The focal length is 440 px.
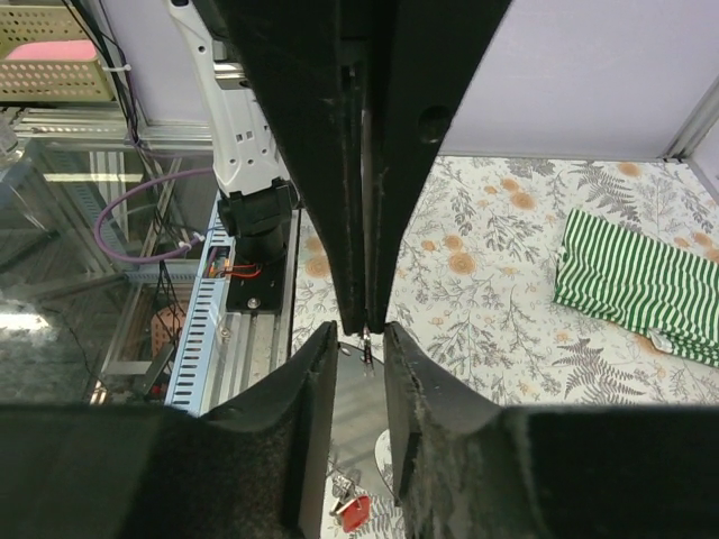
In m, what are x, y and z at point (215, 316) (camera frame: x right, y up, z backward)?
(-0.187, -0.052, -0.554)

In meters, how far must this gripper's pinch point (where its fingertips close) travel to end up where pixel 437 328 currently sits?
0.426

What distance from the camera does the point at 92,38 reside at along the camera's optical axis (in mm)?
647

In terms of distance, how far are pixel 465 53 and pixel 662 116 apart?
927 millimetres

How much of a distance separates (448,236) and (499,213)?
0.334 feet

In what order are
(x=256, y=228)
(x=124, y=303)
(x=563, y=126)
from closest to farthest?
1. (x=256, y=228)
2. (x=124, y=303)
3. (x=563, y=126)

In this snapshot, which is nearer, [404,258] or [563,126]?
[404,258]

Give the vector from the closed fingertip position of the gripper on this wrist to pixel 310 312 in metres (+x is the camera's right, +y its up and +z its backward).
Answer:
(-0.067, -0.030, -0.415)

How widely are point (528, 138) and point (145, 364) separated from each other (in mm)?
749

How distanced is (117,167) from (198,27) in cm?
47.7

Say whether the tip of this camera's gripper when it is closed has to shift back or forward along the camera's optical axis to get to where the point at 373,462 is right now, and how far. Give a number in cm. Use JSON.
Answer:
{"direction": "forward", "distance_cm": 30.9}

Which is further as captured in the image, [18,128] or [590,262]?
[18,128]

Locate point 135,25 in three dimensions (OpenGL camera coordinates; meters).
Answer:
(-0.343, 0.376, -0.654)

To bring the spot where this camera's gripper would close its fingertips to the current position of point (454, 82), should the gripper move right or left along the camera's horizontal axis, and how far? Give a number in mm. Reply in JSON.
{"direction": "right", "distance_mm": 19}

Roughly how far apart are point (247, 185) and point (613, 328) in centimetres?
49.5

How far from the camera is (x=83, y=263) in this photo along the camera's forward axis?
0.607 metres

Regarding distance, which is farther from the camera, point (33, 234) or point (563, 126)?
point (563, 126)

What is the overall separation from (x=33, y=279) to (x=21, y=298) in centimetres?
3.2

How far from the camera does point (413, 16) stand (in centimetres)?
7.6

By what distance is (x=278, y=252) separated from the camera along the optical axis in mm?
595

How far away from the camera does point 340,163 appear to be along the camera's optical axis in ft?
0.339

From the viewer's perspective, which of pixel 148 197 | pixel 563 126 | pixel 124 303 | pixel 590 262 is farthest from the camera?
pixel 563 126

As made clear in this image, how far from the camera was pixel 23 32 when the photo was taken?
3.024 feet

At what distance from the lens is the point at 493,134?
0.825m

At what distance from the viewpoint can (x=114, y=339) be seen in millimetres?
532

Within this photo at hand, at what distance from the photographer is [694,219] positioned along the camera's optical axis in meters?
0.715

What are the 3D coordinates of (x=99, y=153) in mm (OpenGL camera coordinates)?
(-458, 211, -756)
